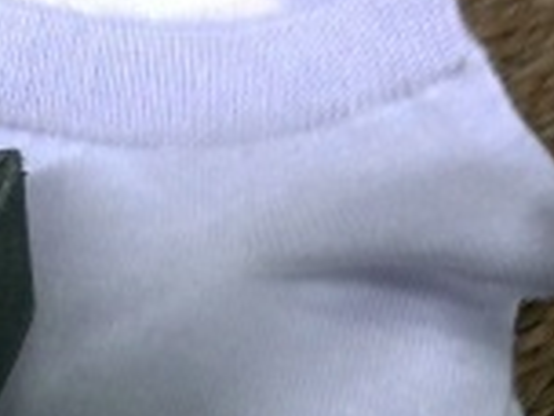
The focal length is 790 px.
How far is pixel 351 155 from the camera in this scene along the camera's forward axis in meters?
0.111

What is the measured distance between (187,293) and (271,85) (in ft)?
0.122

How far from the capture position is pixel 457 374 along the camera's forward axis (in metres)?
0.096

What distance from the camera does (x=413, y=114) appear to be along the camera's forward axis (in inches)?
4.49

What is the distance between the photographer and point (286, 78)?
0.113 m

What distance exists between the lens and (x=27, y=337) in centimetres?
8.8

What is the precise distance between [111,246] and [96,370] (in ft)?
0.045

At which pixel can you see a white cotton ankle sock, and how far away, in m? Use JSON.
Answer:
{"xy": [194, 257], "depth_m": 0.090}

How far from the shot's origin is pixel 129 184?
9.4cm

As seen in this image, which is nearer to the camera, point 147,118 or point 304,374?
point 304,374

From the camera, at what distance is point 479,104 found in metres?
0.115

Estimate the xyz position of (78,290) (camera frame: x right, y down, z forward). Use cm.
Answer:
(-2.3, 0.9, 8.9)

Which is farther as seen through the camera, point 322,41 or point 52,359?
point 322,41

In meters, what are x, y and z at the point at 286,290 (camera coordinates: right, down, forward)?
(0.001, 0.009, 0.090)

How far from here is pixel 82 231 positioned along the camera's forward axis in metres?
0.091

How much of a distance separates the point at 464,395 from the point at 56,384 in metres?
0.046

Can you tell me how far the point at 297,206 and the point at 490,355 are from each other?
1.21 inches
